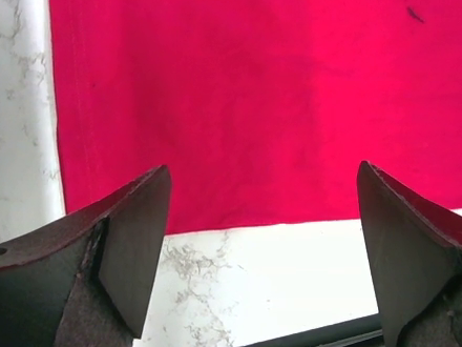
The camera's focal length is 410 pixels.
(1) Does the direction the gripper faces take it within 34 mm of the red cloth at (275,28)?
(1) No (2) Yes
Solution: (1)
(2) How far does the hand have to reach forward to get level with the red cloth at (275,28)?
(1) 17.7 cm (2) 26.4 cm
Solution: (1)
